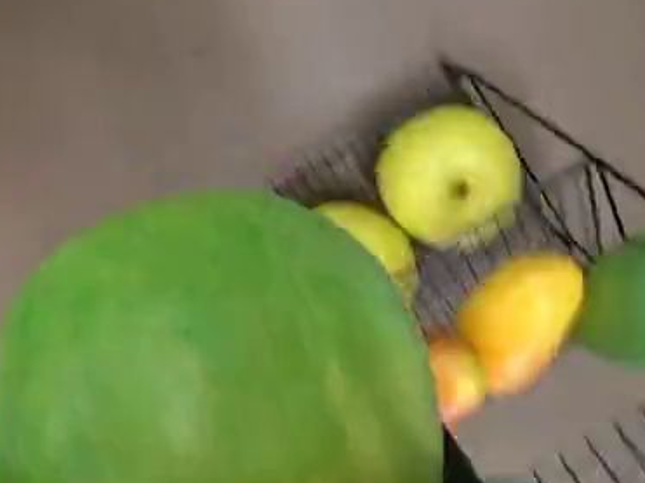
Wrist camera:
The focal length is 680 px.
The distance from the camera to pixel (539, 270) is 41.8cm.
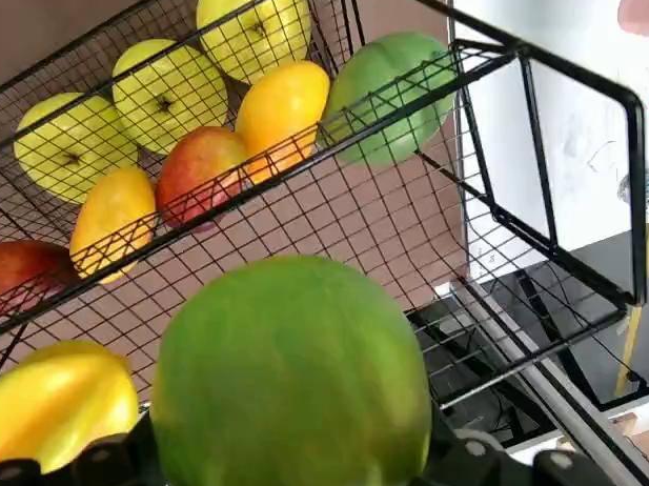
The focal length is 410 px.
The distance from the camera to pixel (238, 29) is 36.5cm.
